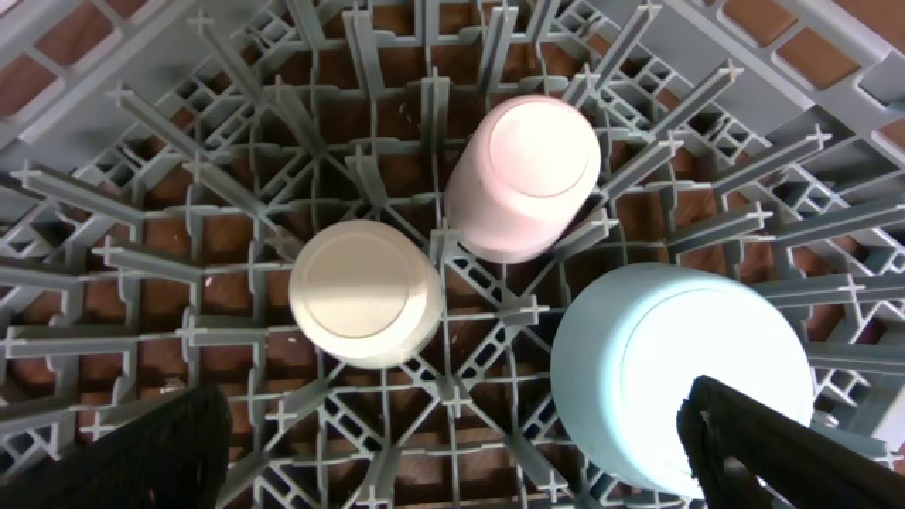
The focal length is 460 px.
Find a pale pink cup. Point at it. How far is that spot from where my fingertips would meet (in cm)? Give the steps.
Where the fingertips would meet: at (447, 420), depth ≈ 9.5 cm
Pale pink cup: at (526, 171), depth ≈ 20.1 cm
Ahead = object depth - fingertip depth = 20.1 - 9.5 = 10.6 cm
Right of the fingertips ≈ 3.5 cm
Down from the fingertips ≈ -7.0 cm
Total distance = sqrt(ahead^2 + right^2 + down^2) = sqrt(10.6^2 + 3.5^2 + (-7.0)^2) = 13.2 cm
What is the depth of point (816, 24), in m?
0.24
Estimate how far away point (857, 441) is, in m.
0.23
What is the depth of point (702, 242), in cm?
27.1
